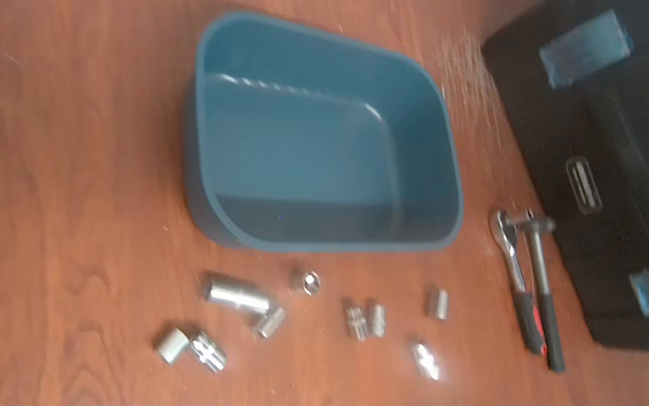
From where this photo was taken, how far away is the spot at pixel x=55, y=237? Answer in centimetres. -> I'd say 25 cm.
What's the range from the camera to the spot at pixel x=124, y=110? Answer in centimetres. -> That's 30 cm.
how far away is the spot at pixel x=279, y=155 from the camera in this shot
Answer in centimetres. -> 37 cm or so.
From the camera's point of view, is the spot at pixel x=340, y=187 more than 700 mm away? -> No
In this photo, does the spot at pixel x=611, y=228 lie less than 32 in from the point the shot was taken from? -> Yes
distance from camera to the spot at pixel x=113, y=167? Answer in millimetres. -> Close to 285 mm.
